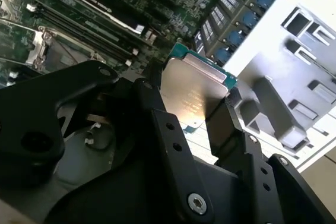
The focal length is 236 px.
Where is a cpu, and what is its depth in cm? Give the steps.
Location: (191, 96)
Edges: (162, 73), (215, 107)
Size in the image = sqrt((215 - 162)^2 + (107 - 73)^2) = 63 px
Real size: about 4.1 cm
Depth = focal length * real size / size in the image = 236 * 4.1 / 63 = 15.4 cm
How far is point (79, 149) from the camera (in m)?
0.371
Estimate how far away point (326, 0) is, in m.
0.344
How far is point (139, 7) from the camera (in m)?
0.322
